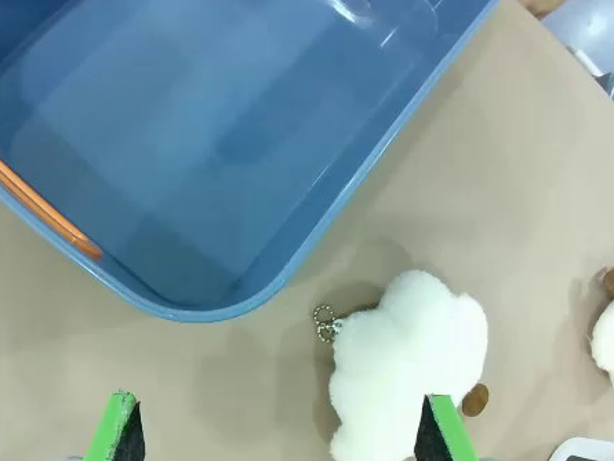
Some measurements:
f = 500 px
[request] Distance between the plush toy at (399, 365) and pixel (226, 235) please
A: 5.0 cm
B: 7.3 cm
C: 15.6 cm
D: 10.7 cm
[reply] D
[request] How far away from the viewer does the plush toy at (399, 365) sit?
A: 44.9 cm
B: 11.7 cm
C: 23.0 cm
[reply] C
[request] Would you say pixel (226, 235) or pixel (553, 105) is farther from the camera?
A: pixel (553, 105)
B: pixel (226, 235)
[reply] A
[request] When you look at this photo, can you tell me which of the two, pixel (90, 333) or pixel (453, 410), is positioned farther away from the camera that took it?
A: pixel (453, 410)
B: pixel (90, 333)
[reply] B
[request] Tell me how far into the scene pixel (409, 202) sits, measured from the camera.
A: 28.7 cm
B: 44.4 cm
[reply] A
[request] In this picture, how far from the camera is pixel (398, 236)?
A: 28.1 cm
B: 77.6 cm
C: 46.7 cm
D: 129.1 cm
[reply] A
